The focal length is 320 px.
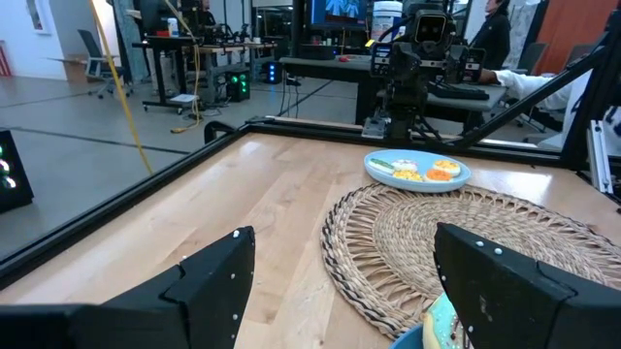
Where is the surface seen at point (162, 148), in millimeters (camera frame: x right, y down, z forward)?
(-1401, -270, 2911)

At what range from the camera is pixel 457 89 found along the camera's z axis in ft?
3.195

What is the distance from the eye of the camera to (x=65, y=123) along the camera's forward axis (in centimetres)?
350.5

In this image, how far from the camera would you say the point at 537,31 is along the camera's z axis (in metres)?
3.589

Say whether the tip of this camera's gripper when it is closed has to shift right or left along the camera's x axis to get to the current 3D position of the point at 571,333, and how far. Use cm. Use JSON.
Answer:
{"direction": "right", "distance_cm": 3.6}

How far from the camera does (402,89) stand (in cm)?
66.6

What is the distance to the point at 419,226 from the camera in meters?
0.410

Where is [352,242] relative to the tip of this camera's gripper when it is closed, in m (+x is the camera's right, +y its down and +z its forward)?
(0.037, 0.058, 0.263)

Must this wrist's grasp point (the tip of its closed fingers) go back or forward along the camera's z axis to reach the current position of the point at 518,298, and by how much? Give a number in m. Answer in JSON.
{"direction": "back", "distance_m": 0.043}

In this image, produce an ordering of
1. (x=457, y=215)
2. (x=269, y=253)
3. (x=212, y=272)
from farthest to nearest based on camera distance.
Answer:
(x=457, y=215) → (x=269, y=253) → (x=212, y=272)

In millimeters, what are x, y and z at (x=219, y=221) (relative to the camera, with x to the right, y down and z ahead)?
(-122, 57, 410)

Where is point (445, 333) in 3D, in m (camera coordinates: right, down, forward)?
(0.090, 0.105, 0.211)

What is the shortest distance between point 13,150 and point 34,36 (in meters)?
4.222

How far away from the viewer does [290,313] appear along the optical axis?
27.6 centimetres

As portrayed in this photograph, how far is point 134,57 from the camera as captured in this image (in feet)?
16.010

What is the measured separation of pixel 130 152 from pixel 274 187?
280.2cm

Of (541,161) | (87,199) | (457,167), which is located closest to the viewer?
(457,167)

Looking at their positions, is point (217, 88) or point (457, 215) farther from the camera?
point (217, 88)

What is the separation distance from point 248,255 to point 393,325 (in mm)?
212

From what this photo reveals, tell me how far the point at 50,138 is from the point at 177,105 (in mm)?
1474

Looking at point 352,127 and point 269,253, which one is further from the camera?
point 352,127

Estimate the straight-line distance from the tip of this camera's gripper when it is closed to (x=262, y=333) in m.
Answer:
0.189

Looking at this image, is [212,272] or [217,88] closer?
[212,272]

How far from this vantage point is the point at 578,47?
318.0 centimetres

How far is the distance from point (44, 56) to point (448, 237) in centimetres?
661.3

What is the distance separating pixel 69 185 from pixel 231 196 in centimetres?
232.4

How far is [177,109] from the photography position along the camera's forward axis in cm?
432.4
